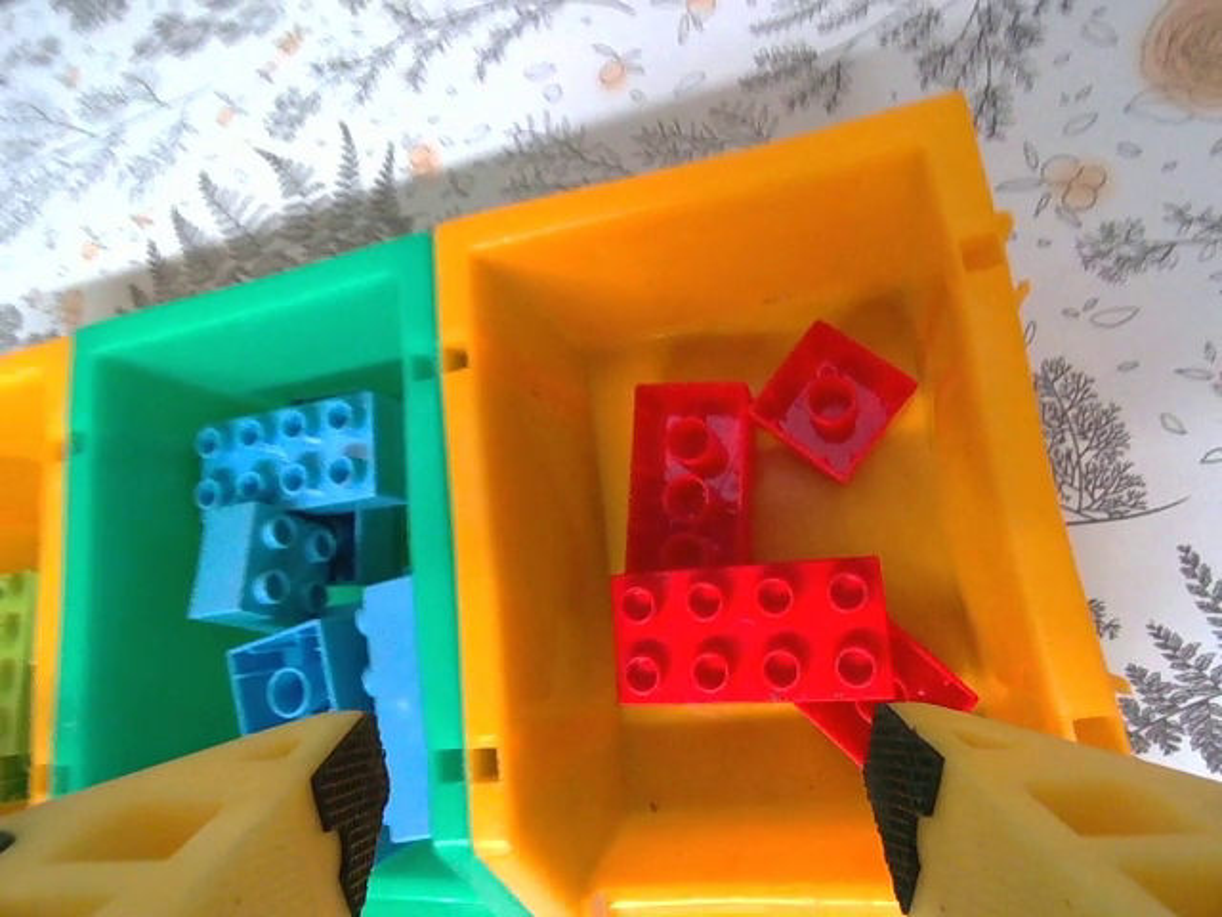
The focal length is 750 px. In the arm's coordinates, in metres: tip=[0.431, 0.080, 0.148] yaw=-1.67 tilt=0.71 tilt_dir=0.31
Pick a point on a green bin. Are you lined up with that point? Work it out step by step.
Green bin: at (115, 574)
Going straight down, the gripper lands at: (740, 682)
Gap right in the image ≈ -0.170 m
Gap up in the image ≈ 0.028 m
Image right, in the arm's axes = (cos(yaw), sin(yaw)) = (cos(-1.67), sin(-1.67)) = (-0.099, -0.995)
Image up, in the arm's axes = (-sin(yaw), cos(yaw)) = (0.995, -0.099)
Move = gap right * image right + gap up * image up = -0.170 * (-0.099, -0.995) + 0.028 * (0.995, -0.099) = (0.045, 0.166) m
Target = tip + move = (0.431, 0.080) + (0.045, 0.166) = (0.476, 0.246) m
Distance to move = sqrt(0.045^2 + 0.166^2) = 0.172 m
Lined up (within 0.02 m)? 0.172 >= 0.02, so no
